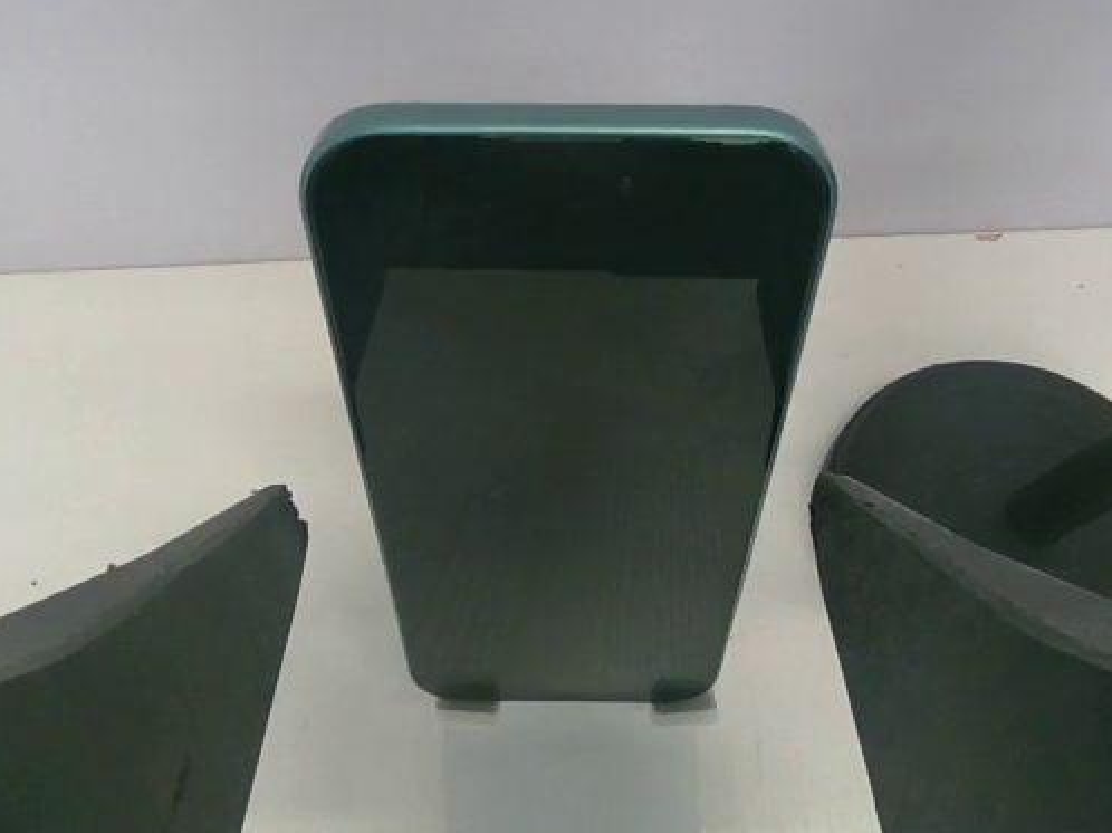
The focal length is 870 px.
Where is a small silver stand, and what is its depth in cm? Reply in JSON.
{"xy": [568, 811], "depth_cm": 22.8}
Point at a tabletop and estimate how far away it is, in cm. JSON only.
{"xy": [72, 412], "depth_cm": 28.2}
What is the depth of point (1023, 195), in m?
0.29
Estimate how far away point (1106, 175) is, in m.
0.29
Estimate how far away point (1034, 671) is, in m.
0.08
